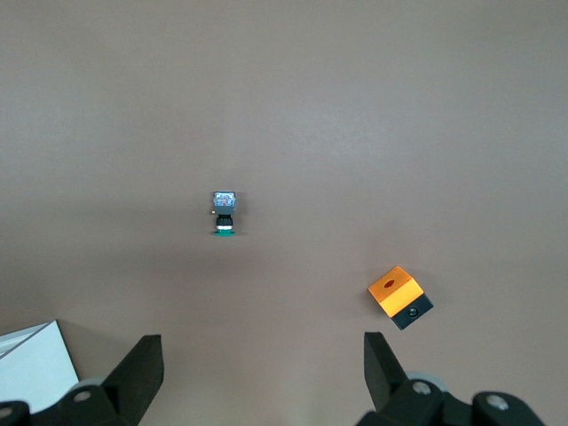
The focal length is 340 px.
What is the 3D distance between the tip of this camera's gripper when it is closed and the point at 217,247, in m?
0.481

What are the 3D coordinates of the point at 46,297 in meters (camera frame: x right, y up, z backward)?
(-0.447, -0.156, -0.635)

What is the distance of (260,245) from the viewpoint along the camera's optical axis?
0.633 metres

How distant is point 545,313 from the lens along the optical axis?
0.670 m

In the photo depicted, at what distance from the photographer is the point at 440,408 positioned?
3.82 inches

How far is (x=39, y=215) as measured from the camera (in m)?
0.612

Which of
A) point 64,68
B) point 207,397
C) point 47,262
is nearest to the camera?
point 64,68

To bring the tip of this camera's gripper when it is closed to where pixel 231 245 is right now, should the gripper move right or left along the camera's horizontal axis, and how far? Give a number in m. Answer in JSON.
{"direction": "left", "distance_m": 0.090}

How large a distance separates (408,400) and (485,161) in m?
0.636

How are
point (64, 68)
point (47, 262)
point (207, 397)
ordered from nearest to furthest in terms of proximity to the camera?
point (64, 68)
point (47, 262)
point (207, 397)

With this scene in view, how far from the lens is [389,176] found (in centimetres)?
62.1

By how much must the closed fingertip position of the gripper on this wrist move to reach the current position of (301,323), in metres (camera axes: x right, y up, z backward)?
(0.040, -0.150, -0.495)

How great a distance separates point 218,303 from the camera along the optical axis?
2.125 feet

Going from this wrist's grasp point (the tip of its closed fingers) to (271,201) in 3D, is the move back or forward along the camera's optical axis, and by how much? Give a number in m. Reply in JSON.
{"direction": "forward", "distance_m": 0.458}

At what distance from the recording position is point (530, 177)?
2.061 feet

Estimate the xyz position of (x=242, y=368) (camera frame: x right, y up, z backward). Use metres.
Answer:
(-0.084, -0.302, -0.670)

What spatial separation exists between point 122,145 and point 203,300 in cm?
31.5

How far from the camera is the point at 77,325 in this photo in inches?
25.41

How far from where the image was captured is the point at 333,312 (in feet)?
2.156

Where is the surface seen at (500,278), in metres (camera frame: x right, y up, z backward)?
(0.415, -0.123, -0.656)

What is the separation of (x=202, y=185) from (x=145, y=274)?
20.0cm

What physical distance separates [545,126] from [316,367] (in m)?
0.620

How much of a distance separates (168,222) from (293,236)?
9.00 inches

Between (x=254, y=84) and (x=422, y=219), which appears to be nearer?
(x=254, y=84)

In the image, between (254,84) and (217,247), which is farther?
(217,247)

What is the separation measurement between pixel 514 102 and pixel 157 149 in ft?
2.097
